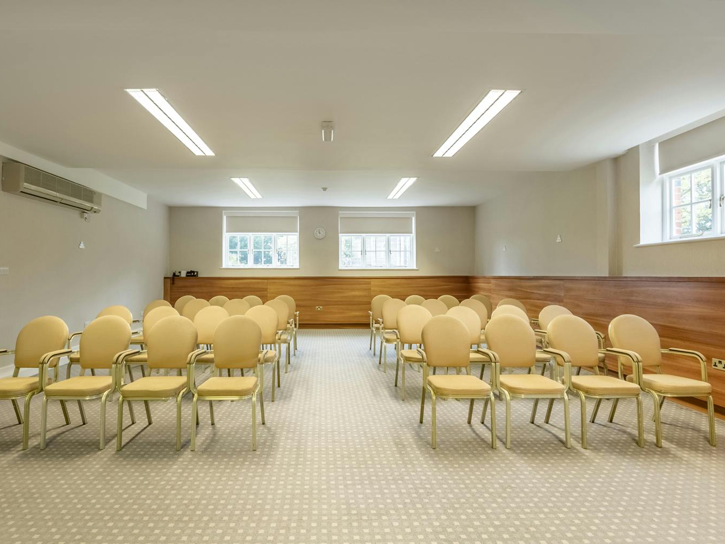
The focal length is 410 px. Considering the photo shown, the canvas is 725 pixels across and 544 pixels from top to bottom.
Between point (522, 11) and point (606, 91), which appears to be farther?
point (606, 91)

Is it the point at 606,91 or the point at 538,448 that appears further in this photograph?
the point at 606,91

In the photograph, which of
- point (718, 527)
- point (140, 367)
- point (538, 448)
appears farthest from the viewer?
point (140, 367)

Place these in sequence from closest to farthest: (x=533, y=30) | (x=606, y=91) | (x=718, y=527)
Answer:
(x=718, y=527) < (x=533, y=30) < (x=606, y=91)

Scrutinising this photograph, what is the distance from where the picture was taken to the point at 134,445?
3085 mm

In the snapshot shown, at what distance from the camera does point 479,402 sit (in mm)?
4465

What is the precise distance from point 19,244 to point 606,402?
24.2 feet

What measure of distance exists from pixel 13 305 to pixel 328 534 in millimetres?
5261

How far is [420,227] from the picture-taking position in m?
11.4

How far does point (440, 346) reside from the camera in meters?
3.80

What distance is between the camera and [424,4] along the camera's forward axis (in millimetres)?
2516

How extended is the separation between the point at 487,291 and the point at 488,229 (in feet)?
6.55

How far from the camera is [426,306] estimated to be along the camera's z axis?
671 cm

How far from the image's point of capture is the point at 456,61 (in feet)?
10.8

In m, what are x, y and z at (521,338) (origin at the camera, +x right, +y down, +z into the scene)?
(1.41, 0.60, 3.83)

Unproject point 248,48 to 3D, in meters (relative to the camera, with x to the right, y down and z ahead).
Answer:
(-0.84, -1.64, 2.92)

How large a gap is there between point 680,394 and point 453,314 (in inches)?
92.9

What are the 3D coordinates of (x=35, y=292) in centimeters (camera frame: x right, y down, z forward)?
(-462, 29, 532)

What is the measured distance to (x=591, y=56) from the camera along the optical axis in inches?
130

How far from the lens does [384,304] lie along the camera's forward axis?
662 centimetres

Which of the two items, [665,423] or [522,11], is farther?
[665,423]

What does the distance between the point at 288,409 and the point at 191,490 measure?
1.65m

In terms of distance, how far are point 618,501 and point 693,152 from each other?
4619 mm
